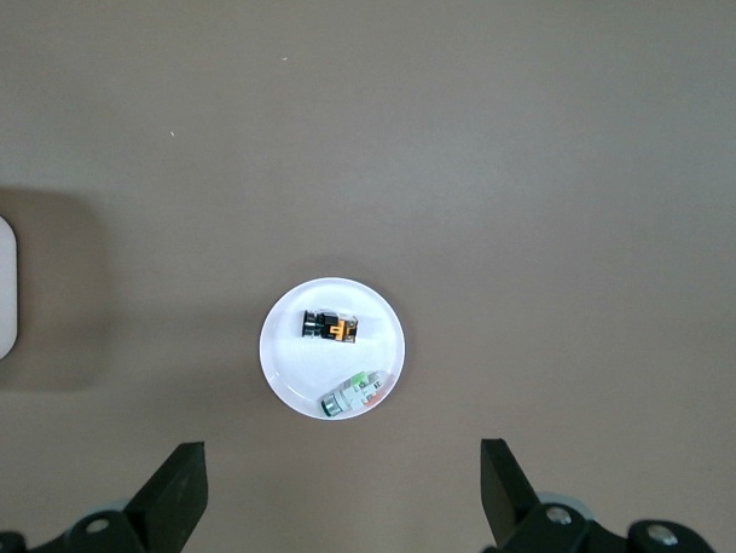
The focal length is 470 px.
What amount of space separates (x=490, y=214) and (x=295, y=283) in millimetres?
265

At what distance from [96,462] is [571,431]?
2.099ft

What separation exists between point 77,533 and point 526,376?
0.592 m

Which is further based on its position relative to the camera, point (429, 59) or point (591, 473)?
point (591, 473)

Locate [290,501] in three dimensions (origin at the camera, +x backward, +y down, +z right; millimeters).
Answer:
(-630, 305, -105)

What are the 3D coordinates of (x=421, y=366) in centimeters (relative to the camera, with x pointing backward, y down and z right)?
(-61.6, 11.8, 7.0)

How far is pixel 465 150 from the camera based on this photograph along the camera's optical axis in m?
0.592

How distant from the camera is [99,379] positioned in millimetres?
610

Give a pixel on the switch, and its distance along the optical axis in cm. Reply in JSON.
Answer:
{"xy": [331, 328], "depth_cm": 57.4}

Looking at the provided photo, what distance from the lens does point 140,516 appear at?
11.3 cm

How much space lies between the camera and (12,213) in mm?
589

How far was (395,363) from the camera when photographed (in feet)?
1.983

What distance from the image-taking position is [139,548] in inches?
3.62

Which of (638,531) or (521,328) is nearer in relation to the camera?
(638,531)

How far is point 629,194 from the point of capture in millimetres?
600

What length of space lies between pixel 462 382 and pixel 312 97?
0.414 m

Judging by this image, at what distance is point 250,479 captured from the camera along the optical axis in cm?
62.6
